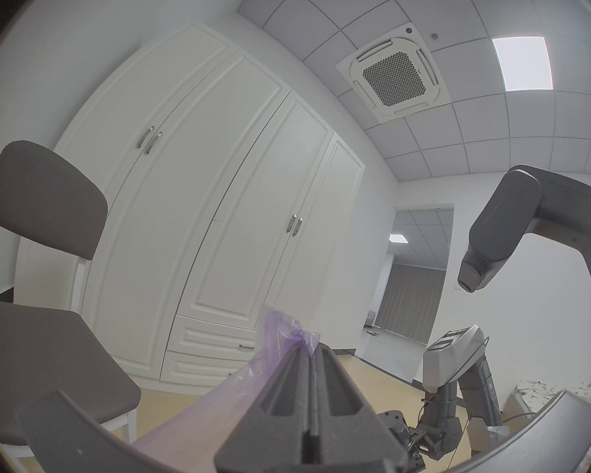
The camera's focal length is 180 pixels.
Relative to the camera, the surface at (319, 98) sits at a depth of 71.0 in.
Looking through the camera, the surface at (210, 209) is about 30.0 in away.
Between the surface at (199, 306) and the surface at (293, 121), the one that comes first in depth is the surface at (199, 306).
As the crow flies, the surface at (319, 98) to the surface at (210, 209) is 74.3 in.
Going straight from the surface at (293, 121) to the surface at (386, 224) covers 88.5 in.
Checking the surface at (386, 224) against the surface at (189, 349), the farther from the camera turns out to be the surface at (386, 224).
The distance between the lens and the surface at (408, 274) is 234.5 in.
